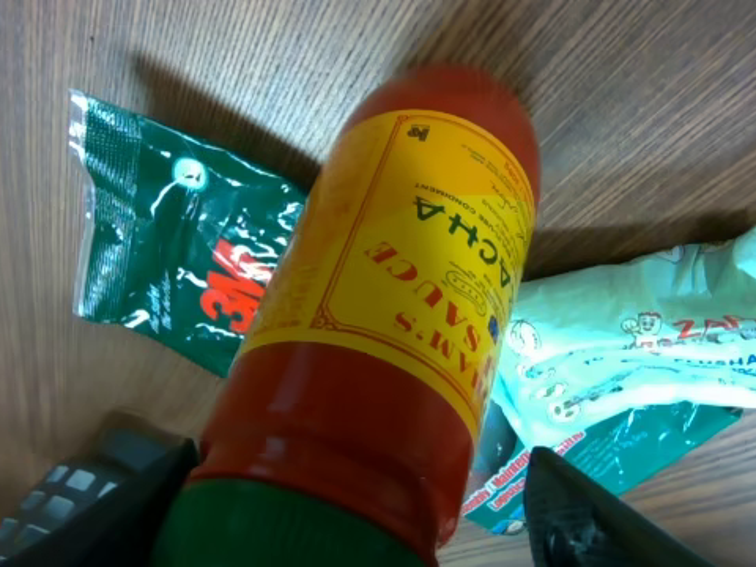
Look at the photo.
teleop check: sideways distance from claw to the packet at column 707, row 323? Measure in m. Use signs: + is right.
0.102

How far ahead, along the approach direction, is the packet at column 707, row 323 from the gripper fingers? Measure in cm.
6.0

